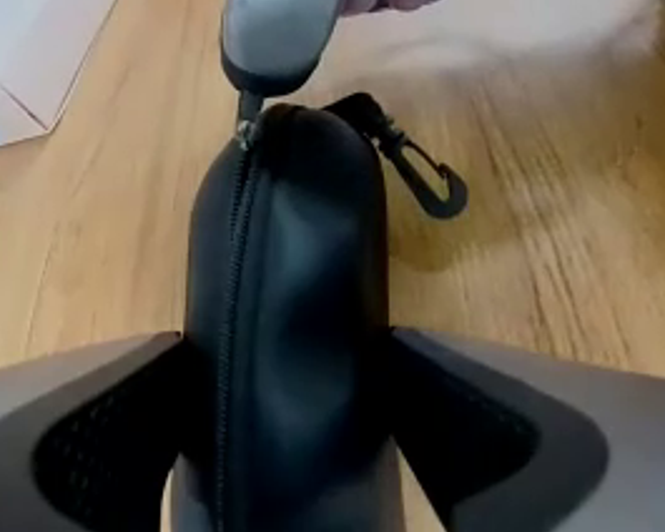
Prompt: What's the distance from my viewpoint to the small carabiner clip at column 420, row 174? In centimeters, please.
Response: 15.3 centimeters

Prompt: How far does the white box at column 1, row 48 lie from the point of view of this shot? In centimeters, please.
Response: 17.5 centimeters

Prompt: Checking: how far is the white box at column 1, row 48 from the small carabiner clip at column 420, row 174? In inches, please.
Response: 11.3 inches

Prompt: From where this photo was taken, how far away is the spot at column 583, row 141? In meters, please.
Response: 0.143 meters

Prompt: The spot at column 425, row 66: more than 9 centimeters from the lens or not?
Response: Yes

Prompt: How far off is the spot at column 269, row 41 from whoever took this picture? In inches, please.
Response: 2.9 inches

